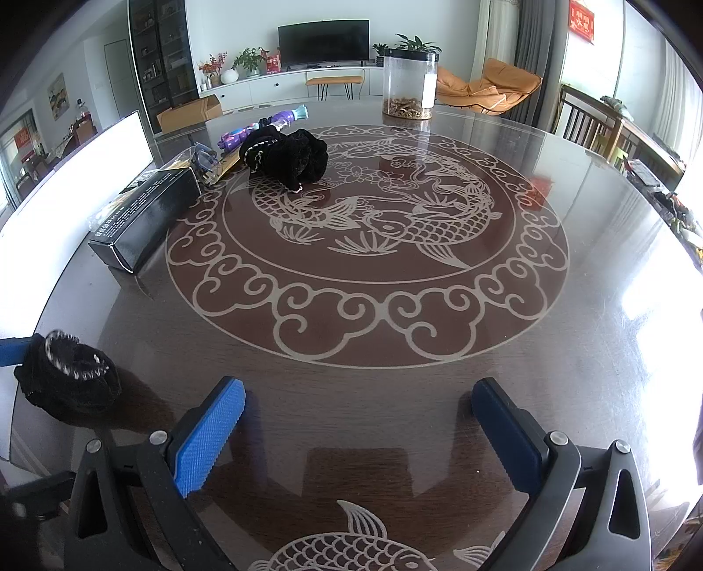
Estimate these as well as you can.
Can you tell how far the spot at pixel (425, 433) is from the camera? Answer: 10.9 cm
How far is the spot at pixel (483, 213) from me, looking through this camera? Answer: 20.4 cm
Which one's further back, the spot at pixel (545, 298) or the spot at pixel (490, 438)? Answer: the spot at pixel (545, 298)
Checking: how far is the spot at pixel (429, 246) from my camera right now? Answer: 17.8 cm
